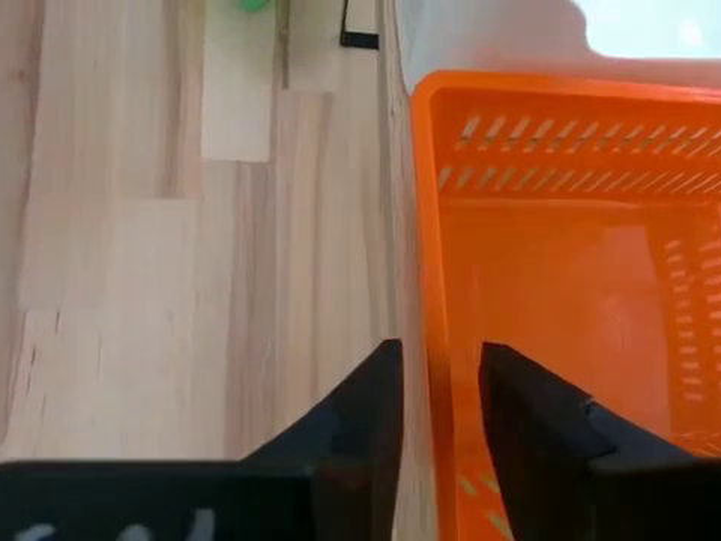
The lateral shift required before the jaws line up with the orange basket seen at <613, 269> is 2.9 in to the right.
The depth at the orange basket seen at <613, 269> is 7.7 in.
